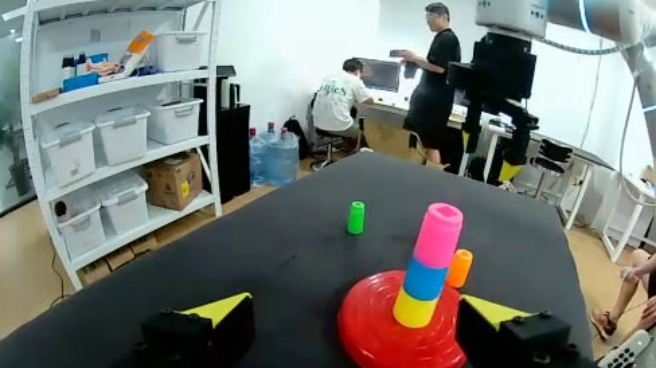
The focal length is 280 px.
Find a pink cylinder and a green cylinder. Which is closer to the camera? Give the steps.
Pink cylinder: at (444, 219), depth ≈ 24.1 cm
Green cylinder: at (358, 208), depth ≈ 49.2 cm
Depths: 24.1 < 49.2
Answer: pink cylinder
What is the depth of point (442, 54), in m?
1.694
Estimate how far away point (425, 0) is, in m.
2.714
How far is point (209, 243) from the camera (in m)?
0.416
